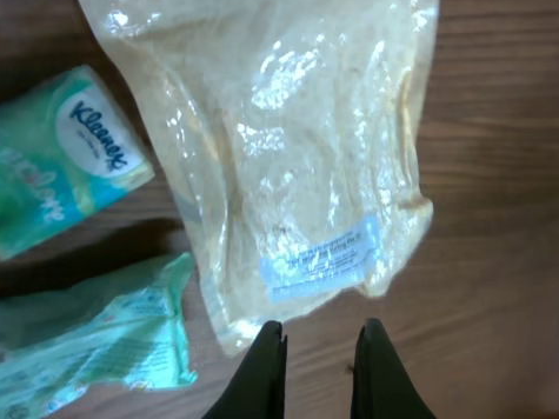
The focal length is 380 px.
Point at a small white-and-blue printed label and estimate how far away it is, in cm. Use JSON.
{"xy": [319, 257], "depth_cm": 20.8}
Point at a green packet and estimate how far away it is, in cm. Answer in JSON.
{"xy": [61, 341], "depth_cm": 17.9}
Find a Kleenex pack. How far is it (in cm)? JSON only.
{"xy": [39, 160], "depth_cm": 14.9}
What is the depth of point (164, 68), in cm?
15.9
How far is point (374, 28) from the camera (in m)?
0.175
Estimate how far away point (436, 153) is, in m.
0.249
